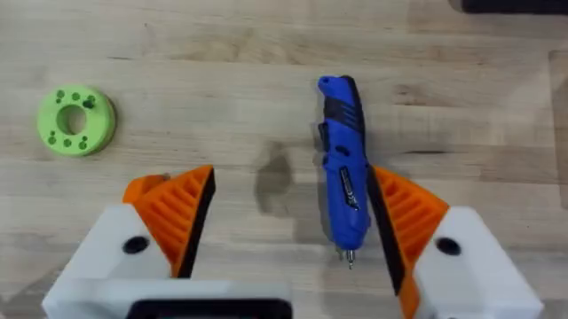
<question>Give me the depth of the surface at [461, 28]. Reply in plain English.</question>
<answer>I'd say 420mm.</answer>
<question>depth of the blue screwdriver at [343, 185]
Reply in plain English.</question>
<answer>373mm, roughly.</answer>
<question>What's the depth to the surface at [458, 126]? Reply in plain English.</question>
<answer>Around 417mm.</answer>
<question>Say the depth of the surface at [22, 130]. Reply in plain English.</question>
<answer>419mm or so.</answer>
<question>Find the distance between the surface at [537, 50] and the camera. Reply in plain English.</question>
<answer>Approximately 419mm.</answer>
<question>What is the direct line distance between the blue screwdriver at [343, 185] and the surface at [458, 126]? Reply in plain English.</question>
<answer>About 178mm apart.</answer>
<question>Estimate the camera's range to the surface at [530, 279]. Reply in plain English.</question>
<answer>Approximately 413mm.</answer>
